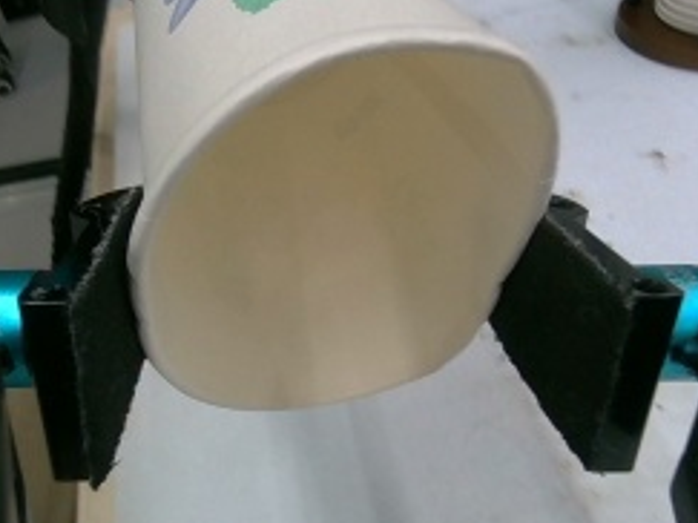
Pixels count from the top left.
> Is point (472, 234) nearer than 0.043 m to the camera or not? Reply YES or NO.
NO.
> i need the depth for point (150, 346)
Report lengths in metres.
Looks like 0.087 m.
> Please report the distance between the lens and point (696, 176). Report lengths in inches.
It's about 11.7 in away.
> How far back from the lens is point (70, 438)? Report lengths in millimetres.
Roughly 74 mm from the viewpoint.
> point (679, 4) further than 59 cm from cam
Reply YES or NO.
NO.
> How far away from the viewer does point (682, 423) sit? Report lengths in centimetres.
I'd estimate 21.1 cm.
